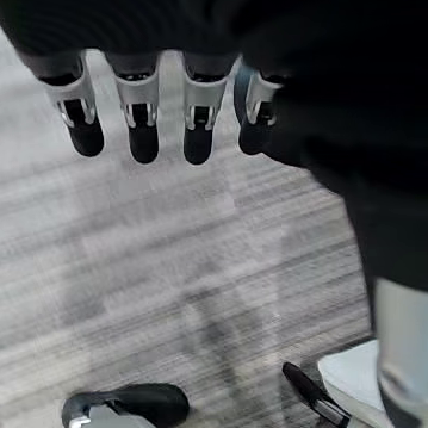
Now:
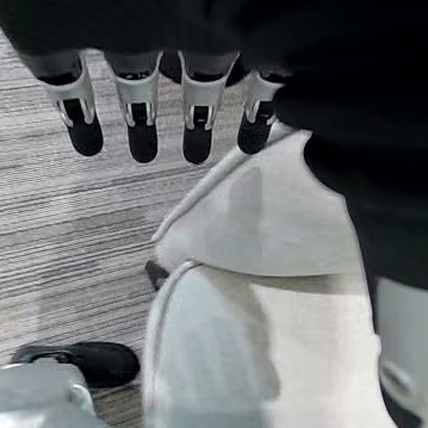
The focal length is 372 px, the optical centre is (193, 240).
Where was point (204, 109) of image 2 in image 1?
on the gripper
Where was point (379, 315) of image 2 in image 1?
on the gripper
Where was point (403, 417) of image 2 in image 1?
on the gripper
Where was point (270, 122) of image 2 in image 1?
on the gripper
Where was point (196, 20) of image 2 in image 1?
on the gripper
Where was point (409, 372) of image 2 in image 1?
on the gripper
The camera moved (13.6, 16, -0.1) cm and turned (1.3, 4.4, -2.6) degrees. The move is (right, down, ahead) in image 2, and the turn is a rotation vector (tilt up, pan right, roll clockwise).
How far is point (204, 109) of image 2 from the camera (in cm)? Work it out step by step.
In image 1: it moves with the camera, so can't triangulate
Estimated depth ~ 16.2 cm
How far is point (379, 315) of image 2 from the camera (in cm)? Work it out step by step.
In image 1: it moves with the camera, so can't triangulate
Estimated depth ~ 7.5 cm
